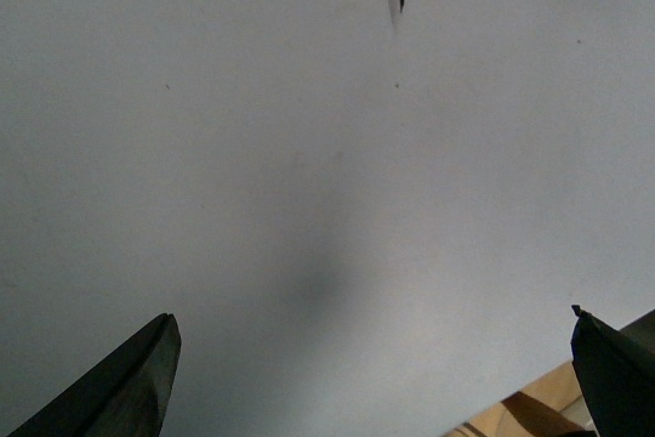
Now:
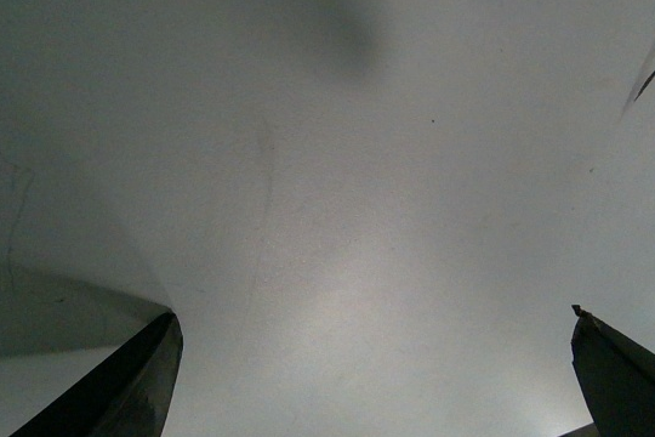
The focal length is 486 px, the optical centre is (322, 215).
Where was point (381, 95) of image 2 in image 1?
[94, 80]
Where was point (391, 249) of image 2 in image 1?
[199, 209]
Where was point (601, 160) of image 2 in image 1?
[402, 74]
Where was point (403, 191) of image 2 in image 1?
[176, 154]
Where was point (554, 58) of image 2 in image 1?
[270, 1]
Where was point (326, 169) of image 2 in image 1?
[77, 155]
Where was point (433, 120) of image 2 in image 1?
[167, 87]
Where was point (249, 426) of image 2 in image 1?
hidden
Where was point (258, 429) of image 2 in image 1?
hidden
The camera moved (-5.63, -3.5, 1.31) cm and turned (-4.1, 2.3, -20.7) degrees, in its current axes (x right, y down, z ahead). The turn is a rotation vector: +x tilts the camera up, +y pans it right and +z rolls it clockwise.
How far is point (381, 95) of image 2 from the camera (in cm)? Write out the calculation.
Same point in image 1: (94, 80)
Lens distortion: small
Without the rotation = (94, 80) rotated by (4.1, -2.3, 20.7) degrees = (135, -40)
Shift in x = 135 − 381 = -246 px
Pixels from centre = 135 − 322 = -187 px
Depth = (focal length × move right − pixels from centre × move ahead) ÷ shift = (486 × (-5.63) − (-187) × 1.31) ÷ (-246) = (-2736.18 − (-244.97)) ÷ (-246) = -2491.21 ÷ (-246) = 10.1 cm
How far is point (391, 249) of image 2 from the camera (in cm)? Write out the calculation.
Same point in image 1: (199, 209)
Lens distortion: small
Without the rotation = (199, 209) rotated by (4.1, -2.3, 20.7) degrees = (194, 127)
Shift in x = 194 − 391 = -197 px
Pixels from centre = 194 − 322 = -128 px
Depth = (focal length × move right − pixels from centre × move ahead) ÷ shift = (486 × (-5.63) − (-128) × 1.31) ÷ (-197) = (-2736.18 − (-167.68)) ÷ (-197) = -2568.5 ÷ (-197) = 13.0 cm
